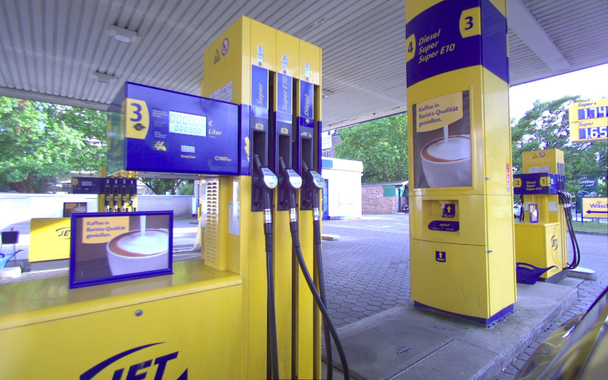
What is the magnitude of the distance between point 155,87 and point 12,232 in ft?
24.2

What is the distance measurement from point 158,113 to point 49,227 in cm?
691

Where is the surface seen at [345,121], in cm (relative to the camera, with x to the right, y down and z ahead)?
(195, -272, 1364)

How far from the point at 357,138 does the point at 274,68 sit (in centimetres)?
3908

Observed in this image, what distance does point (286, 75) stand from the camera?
1572mm

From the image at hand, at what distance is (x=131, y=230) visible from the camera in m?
7.82

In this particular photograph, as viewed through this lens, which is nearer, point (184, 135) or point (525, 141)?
point (184, 135)

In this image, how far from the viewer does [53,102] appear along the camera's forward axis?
1047 centimetres

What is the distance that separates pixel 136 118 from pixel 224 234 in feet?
25.4

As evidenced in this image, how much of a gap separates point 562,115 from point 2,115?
163 feet

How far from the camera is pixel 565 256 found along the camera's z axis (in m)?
8.45

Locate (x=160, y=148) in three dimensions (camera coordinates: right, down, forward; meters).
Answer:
(-0.54, -0.14, 1.21)

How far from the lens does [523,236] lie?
5.30 meters

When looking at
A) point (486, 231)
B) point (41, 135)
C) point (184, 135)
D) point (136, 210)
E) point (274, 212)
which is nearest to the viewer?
point (184, 135)

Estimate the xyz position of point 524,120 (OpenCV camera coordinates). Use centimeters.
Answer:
(1648, -463, 2304)

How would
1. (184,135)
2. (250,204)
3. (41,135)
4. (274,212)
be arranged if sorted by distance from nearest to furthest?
(184,135), (274,212), (250,204), (41,135)

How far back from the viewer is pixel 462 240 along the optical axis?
1211 cm

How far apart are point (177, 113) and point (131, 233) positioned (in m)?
7.67

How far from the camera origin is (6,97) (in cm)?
978

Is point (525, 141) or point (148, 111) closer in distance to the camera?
point (148, 111)

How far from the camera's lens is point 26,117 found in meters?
27.9

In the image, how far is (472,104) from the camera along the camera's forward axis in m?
3.29

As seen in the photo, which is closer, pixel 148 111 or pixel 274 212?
pixel 148 111
